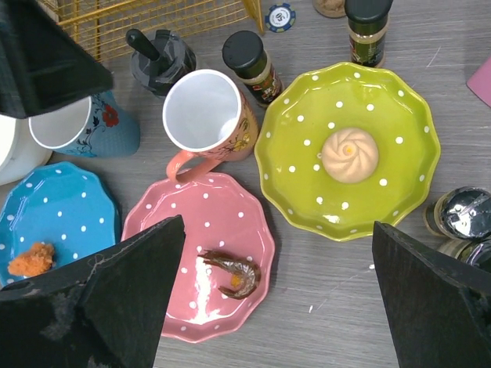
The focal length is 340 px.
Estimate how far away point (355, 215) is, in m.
0.366
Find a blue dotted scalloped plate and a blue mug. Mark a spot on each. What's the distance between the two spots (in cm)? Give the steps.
Blue dotted scalloped plate: at (60, 213), depth ≈ 45.8 cm
Blue mug: at (88, 129), depth ≈ 35.7 cm
Offset across the image ≈ 13.7 cm
Depth offset = 45.8 − 35.7 = 10.1 cm
Distance = √(offset across the image² + depth offset²) = √(13.7² + 10.1²) = 17.0 cm
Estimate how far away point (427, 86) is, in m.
0.377
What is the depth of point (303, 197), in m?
0.383
